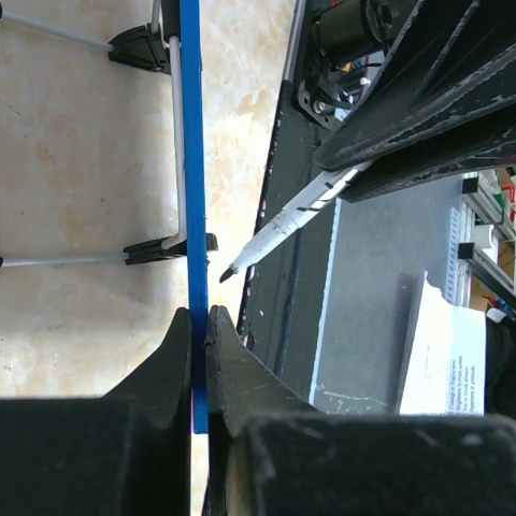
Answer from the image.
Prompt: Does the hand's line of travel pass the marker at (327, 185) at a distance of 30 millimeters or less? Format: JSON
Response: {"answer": false}

